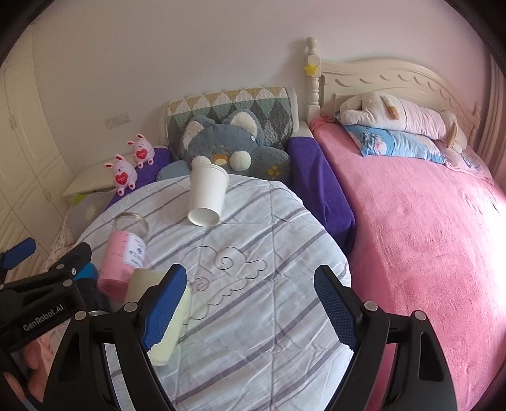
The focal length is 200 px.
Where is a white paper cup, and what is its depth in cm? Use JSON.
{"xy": [209, 180], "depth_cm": 32.2}
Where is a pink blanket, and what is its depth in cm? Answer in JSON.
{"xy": [415, 221], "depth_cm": 44.8}
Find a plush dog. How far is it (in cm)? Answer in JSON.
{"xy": [375, 109], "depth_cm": 71.6}
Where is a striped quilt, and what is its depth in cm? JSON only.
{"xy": [259, 344], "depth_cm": 18.9}
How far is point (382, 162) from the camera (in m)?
0.677
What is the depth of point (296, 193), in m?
0.660
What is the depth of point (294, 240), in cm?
29.1
